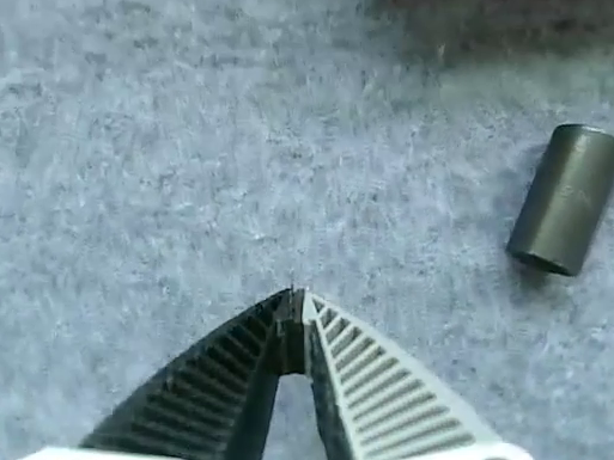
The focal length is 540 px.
1. Tell me how far into the scene the loose sleeve located at (x=565, y=201) sits, measured from the camera. Give it in cm. Roughly is fine. Leave out the unit.
12
2. what's the real distance the loose sleeve located at (x=565, y=201) to the spot at (x=96, y=155)
Give it in cm. Roughly is fine. Leave out the unit.
12
3. Estimate the camera's range to the spot at (x=96, y=155). Give it in cm. Roughly is fine. Leave out the unit.
14
4. Quick check: how far is the spot at (x=593, y=123) from the spot at (x=251, y=317) (cm)? Roughly is fine. Leave out the unit.
10
5. How far does the spot at (x=393, y=308) lie from the point of view of this shot (cm)? Roughly is fine. Leave out the unit.
13
6. What's the camera's distance to the spot at (x=38, y=393) (cm)? Roughly is fine. Leave out the unit.
14
7. How far into the scene is the spot at (x=473, y=154), counting from the camera (cm)? Roughly is fine. Leave out the unit.
13
8. Of the spot at (x=251, y=317) and the spot at (x=593, y=123), which one is farther from the camera?
spot at (x=593, y=123)
